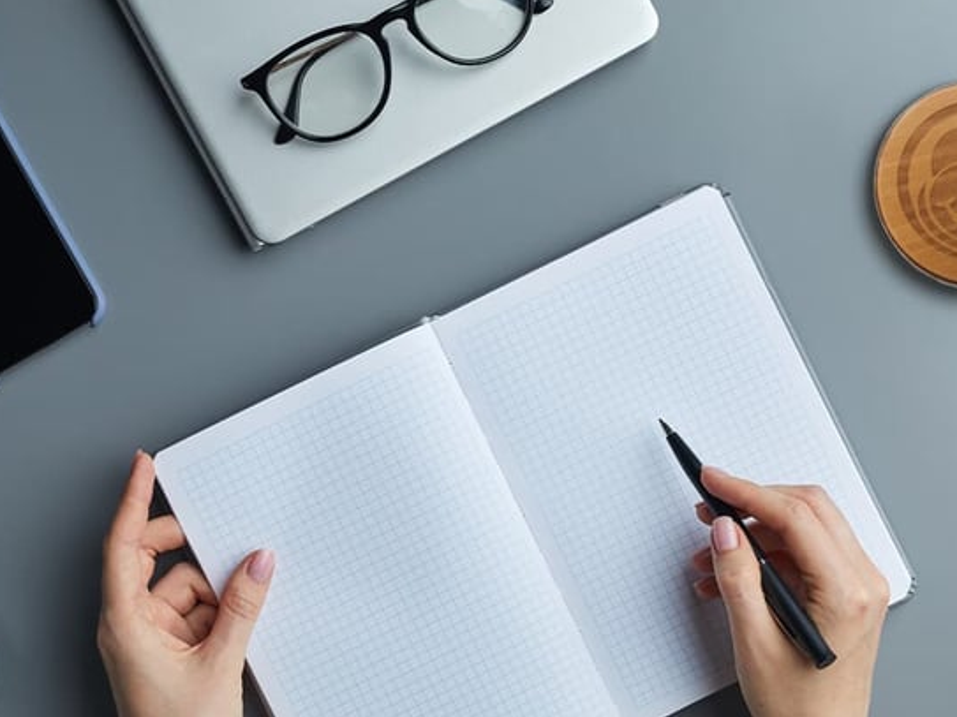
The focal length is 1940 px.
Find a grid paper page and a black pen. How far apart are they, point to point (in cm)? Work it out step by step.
Grid paper page: at (608, 437), depth ≈ 89.7 cm
Black pen: at (767, 571), depth ≈ 86.3 cm
Offset in the image plane ≈ 8.9 cm
Depth offset = 89.7 − 86.3 = 3.4 cm
Distance = √(offset in the image plane² + depth offset²) = √(8.9² + 3.4²) = 9.5 cm
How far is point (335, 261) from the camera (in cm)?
91.4
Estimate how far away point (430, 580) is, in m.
0.895
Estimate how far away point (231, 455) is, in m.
0.897
